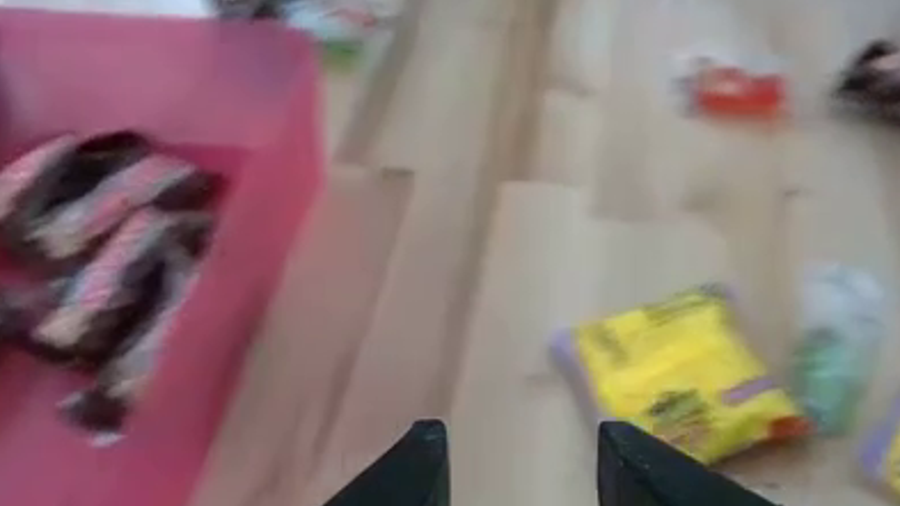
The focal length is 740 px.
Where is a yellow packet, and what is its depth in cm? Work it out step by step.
Pixel: (667, 372)
Opposite edges: (593, 413), (756, 358)
Apparent span = sqrt((756 - 593)^2 + (413 - 358)^2) = 172 px
True span ≈ 6.2 cm
Depth = focal length * true span / apparent span = 740 * 6.2 / 172 = 26.7 cm
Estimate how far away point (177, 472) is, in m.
0.25
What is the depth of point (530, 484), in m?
0.27
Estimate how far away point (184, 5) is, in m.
0.47
